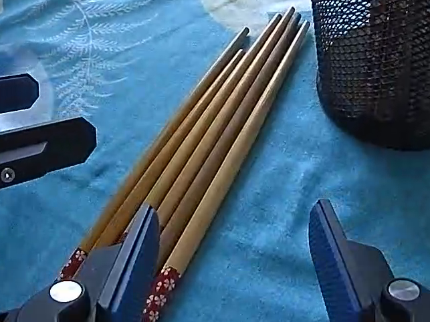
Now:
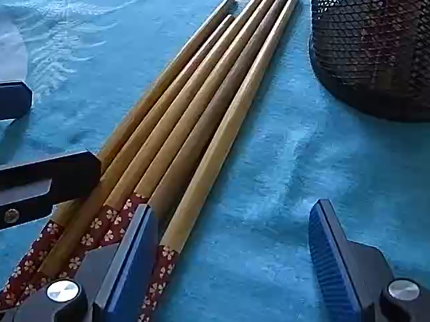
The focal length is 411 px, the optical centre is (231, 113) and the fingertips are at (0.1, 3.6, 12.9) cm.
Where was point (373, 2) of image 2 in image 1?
[373, 34]
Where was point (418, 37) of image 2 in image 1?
[414, 65]
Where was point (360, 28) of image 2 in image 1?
[361, 60]
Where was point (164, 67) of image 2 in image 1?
[180, 102]
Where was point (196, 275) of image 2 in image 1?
[208, 297]
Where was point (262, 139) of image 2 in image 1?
[270, 171]
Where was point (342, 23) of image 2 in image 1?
[344, 56]
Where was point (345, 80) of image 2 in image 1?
[349, 113]
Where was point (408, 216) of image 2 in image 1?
[408, 240]
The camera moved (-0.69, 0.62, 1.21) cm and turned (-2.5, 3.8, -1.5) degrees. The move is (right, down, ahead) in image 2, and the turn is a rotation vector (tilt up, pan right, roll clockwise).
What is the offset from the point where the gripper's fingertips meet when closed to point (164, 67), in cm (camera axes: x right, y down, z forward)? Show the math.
Same point in image 1: (180, 102)
Lens distortion: small
Without the rotation = (180, 102) rotated by (2.5, -3.8, 1.5) degrees = (152, 82)
Disparity in y = 82 − 67 = 15 px
Pixels from centre = 82 − 113 = -31 px
Depth = (focal length × move down − pixels from centre × move ahead) / disparity = (411 × 0.62 − (-31) × 1.21) / 15 = (254.82 − (-37.51)) / 15 = 292.33 / 15 = 19.5 cm
Right of the camera = (x − centre x) × depth / focal length = (164 − 231) × 19.5 / 411 = -3.2 cm
Down from the camera = (y − centre y) × depth / focal length = (67 − 113) × 19.5 / 411 = -2.2 cm
From the fingertips = (right, down, depth) − fingertips = (-3.2, -2.2, 19.5) − (0.1, 3.6, 12.9) = (-3.3, -5.8, 6.6) cm
Between the fingers? no
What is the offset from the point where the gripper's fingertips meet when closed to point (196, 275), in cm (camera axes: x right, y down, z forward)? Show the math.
Same point in image 1: (208, 297)
Lens distortion: large, but it has little effect on this depth
Without the rotation = (208, 297) rotated by (2.5, -3.8, 1.5) degrees = (177, 276)
Disparity in x = 177 − 196 = -19 px
Pixels from centre = 177 − 231 = -54 px
Depth = (focal length × move right − pixels from centre × move ahead) / disparity = (411 × (-0.69) − (-54) × 1.21) / (-19) = (-283.59 − (-65.34)) / (-19) = -218.25 / (-19) = 11.5 cm
Right of the camera ≈ -1.0 cm
Down from the camera ≈ 4.8 cm
From the fingertips = (right, down, depth) − fingertips = (-1.0, 4.8, 11.5) − (0.1, 3.6, 12.9) = (-1.1, 1.2, -1.4) cm
Between the fingers? yes
